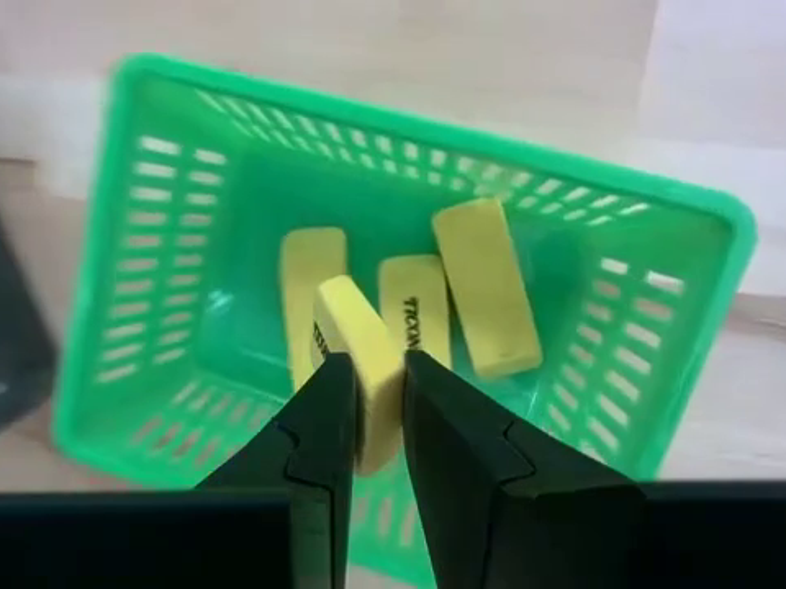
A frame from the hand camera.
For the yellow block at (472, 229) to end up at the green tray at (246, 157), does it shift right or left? left
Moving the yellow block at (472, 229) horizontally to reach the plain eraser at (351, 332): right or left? left
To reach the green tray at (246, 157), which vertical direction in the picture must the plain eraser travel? up
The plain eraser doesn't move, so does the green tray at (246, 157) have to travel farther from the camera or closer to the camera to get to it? closer
